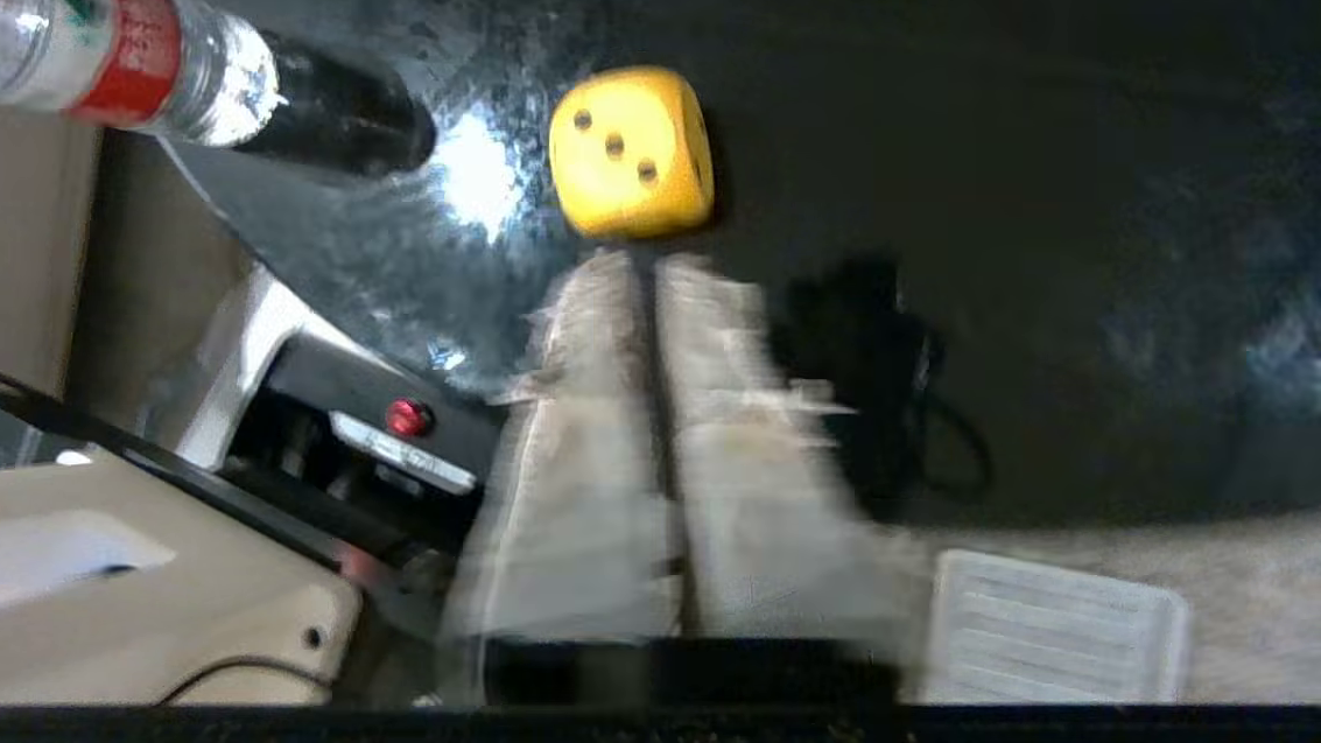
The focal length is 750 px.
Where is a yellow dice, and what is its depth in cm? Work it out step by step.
Pixel: (629, 144)
Opposite edges: (552, 167), (707, 140)
Size in pixels = sqrt((707 - 552)**2 + (167 - 140)**2) = 157 px
True size ~ 6.0 cm
Distance from the camera = focal length * true size / size in pixels = 750 * 6.0 / 157 = 28.7 cm
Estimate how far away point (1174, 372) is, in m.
0.263
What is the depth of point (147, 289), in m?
1.029
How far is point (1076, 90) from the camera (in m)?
0.268
